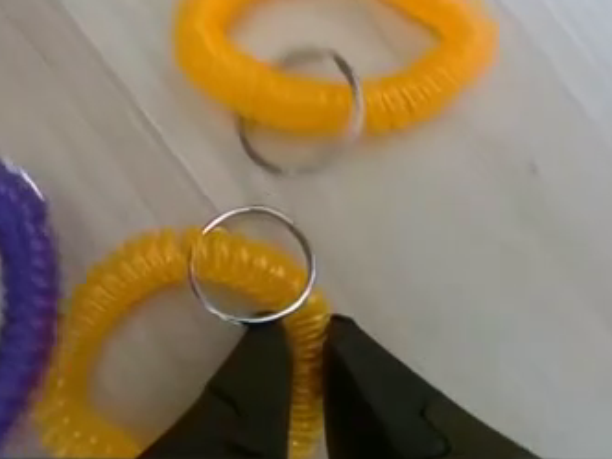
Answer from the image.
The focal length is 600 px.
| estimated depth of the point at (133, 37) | 10.2 centimetres |
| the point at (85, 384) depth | 9.7 centimetres |
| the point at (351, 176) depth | 10.7 centimetres |
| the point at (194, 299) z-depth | 10.1 centimetres |
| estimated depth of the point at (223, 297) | 10.2 centimetres |
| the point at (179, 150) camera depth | 10.3 centimetres |
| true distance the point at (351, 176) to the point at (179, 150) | 3.0 centimetres |
